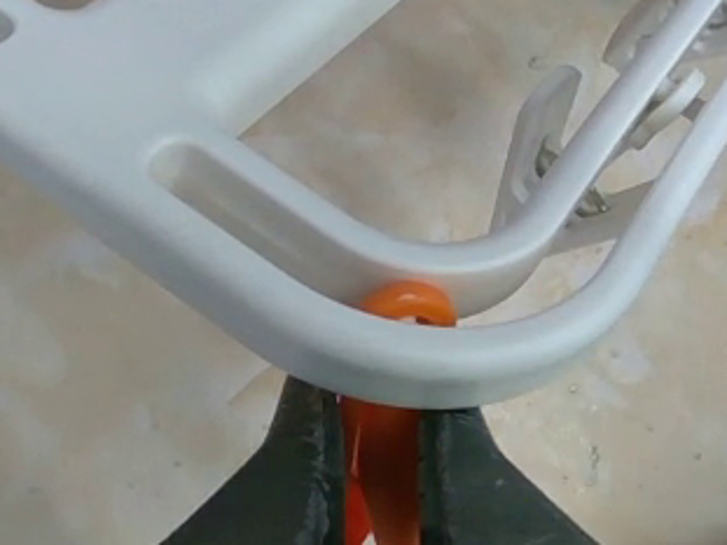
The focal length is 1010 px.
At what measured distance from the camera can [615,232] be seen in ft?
0.44

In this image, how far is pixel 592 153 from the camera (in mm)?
134

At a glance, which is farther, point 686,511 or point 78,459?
point 686,511

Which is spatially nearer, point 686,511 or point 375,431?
point 375,431

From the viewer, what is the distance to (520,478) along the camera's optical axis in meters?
0.10

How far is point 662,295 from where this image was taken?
0.971 feet

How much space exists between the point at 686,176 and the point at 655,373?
0.540 feet

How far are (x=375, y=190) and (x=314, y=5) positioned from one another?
138mm

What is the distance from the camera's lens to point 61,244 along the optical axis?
0.824ft

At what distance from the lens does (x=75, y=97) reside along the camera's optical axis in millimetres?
120

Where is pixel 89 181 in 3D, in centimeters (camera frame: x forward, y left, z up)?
(11.5, 3.1, 1.0)

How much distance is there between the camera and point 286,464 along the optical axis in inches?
4.08

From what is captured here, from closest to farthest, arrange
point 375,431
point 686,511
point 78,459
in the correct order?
point 375,431 → point 78,459 → point 686,511

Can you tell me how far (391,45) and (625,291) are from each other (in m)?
0.18

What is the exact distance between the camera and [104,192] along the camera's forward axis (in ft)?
0.38

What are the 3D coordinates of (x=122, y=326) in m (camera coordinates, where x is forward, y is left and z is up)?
(0.251, 0.059, -0.013)

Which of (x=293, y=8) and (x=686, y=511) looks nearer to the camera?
(x=293, y=8)

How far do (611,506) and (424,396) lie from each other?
0.18 metres

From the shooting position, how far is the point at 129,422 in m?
0.25

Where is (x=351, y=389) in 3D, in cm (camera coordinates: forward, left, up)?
(11.6, 0.1, -1.3)

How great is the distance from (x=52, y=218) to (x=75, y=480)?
64 millimetres

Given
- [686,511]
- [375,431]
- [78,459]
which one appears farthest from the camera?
[686,511]

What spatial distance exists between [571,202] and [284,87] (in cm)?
4.3
